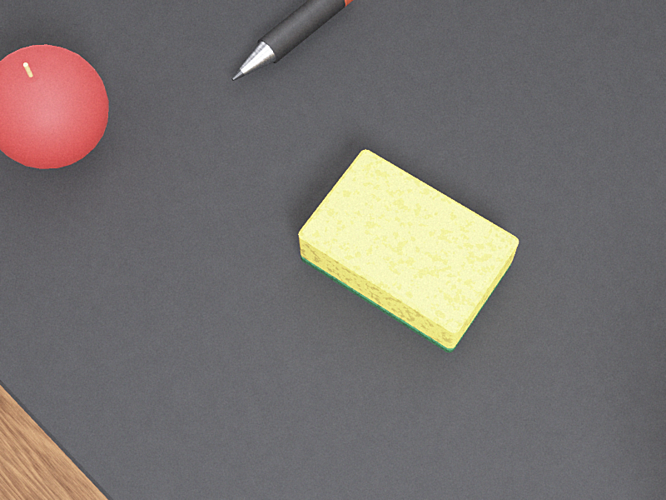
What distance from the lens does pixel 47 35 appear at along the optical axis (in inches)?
26.50

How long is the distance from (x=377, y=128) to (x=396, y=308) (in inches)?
4.90

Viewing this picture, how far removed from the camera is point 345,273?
57.9 centimetres

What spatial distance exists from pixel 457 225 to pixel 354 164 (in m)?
0.067

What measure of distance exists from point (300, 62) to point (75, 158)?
0.151 m

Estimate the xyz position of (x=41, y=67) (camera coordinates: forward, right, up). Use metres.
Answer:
(0.586, -0.160, 0.100)

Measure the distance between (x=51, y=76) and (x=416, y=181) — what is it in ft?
0.682

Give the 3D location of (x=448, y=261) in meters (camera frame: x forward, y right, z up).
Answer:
(0.568, 0.061, -0.006)

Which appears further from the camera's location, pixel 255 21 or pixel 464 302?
pixel 255 21

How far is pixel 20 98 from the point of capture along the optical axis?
579mm

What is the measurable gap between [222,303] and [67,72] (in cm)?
15.3

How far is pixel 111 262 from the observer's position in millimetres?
608

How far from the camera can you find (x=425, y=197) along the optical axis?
1.917 ft

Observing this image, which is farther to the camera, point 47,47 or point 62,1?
point 62,1

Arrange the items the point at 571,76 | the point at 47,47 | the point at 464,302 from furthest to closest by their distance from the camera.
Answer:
the point at 571,76 > the point at 47,47 > the point at 464,302

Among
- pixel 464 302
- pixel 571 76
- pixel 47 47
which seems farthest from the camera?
pixel 571 76

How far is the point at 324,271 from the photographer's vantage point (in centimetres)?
59.8

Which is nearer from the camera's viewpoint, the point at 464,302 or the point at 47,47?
the point at 464,302

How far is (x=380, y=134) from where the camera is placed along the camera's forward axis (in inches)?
25.20

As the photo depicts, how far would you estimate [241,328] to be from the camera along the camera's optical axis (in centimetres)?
59.0

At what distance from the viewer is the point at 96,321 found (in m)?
0.593

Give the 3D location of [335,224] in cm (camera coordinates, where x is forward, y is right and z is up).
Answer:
(57.8, 0.1, 1.4)

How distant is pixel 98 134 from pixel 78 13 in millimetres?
114
